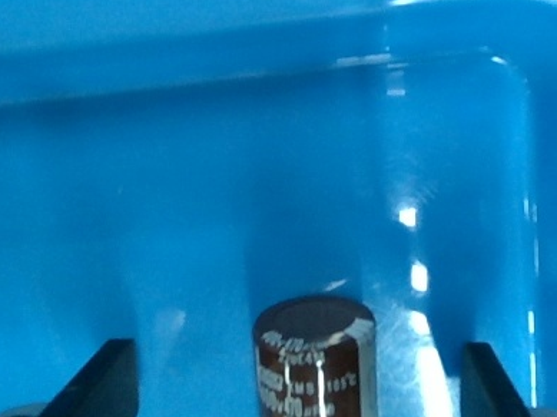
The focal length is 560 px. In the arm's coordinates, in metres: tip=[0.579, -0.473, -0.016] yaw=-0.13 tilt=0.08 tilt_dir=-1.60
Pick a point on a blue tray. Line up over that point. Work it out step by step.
Blue tray: pixel (430, 126)
Where the gripper would land: (299, 372)
Offset right in the image ~ 0.036 m
Offset up in the image ~ 0.073 m
Image right, in the arm's axes = (cos(yaw), sin(yaw)) = (cos(-0.13), sin(-0.13)) = (0.992, -0.130)
Image up, in the arm's axes = (-sin(yaw), cos(yaw)) = (0.130, 0.992)
Move = offset right * image right + offset up * image up = 0.036 * (0.992, -0.130) + 0.073 * (0.130, 0.992) = (0.045, 0.068) m
Target = tip + move = (0.579, -0.473) + (0.045, 0.068) = (0.624, -0.405) m
Distance to move = sqrt(0.045**2 + 0.068**2) = 0.082 m
Lined up to begin with (within 0.02 m)? 0.082 >= 0.02, so no
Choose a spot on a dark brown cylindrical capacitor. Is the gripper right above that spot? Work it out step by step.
Dark brown cylindrical capacitor: pixel (315, 341)
Where the gripper would land: (299, 372)
Offset right in the image ~ 0.006 m
Offset up in the image ~ 0.028 m
Image right, in the arm's axes = (cos(yaw), sin(yaw)) = (cos(-0.13), sin(-0.13)) = (0.992, -0.130)
Image up, in the arm's axes = (-sin(yaw), cos(yaw)) = (0.130, 0.992)
Move = offset right * image right + offset up * image up = 0.006 * (0.992, -0.130) + 0.028 * (0.130, 0.992) = (0.010, 0.027) m
Target = tip + move = (0.579, -0.473) + (0.010, 0.027) = (0.589, -0.446) m
Distance to move = sqrt(0.010**2 + 0.027**2) = 0.029 m
Lined up (within 0.02 m)? 0.029 >= 0.02, so no
